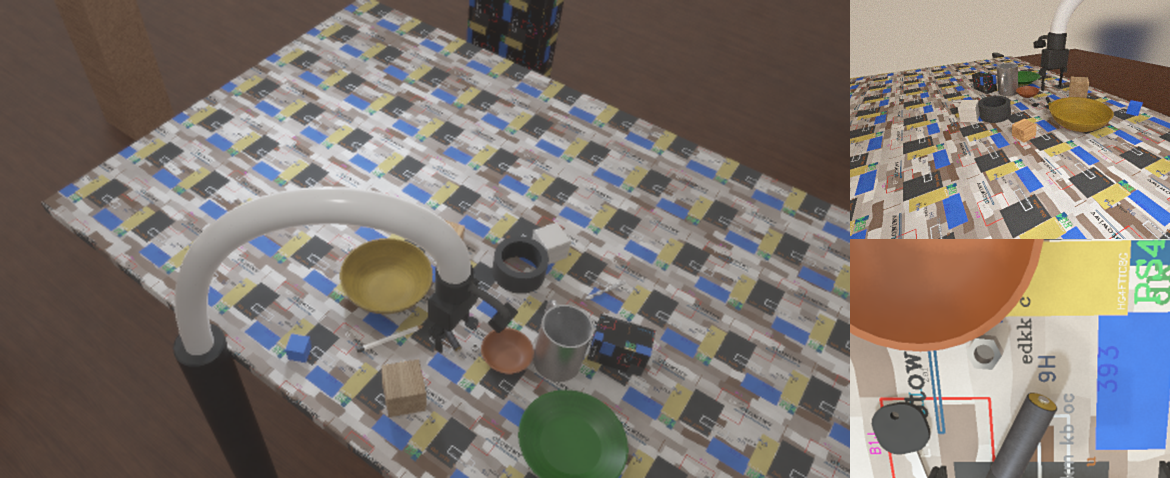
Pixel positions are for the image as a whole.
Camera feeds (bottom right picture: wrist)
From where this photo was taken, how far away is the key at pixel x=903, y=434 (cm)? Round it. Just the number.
20
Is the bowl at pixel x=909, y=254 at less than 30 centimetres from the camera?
Yes.
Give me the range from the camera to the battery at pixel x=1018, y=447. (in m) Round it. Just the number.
0.18
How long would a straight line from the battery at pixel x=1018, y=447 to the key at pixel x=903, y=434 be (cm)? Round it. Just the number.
5
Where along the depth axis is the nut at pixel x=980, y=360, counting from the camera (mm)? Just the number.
183
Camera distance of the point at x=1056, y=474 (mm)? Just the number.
201
